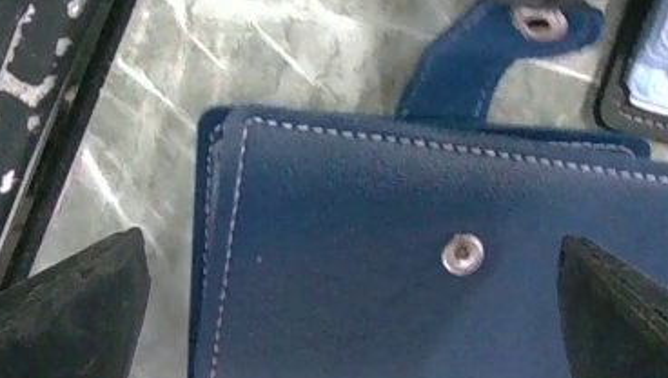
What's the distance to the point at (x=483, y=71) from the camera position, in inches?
6.3in

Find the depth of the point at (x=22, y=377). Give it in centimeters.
10.1cm

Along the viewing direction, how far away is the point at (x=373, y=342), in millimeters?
170mm

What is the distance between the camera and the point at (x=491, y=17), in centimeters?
14.0cm

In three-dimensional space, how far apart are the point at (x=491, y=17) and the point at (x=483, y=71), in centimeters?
2.0cm

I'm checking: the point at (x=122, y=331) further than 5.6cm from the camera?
Yep

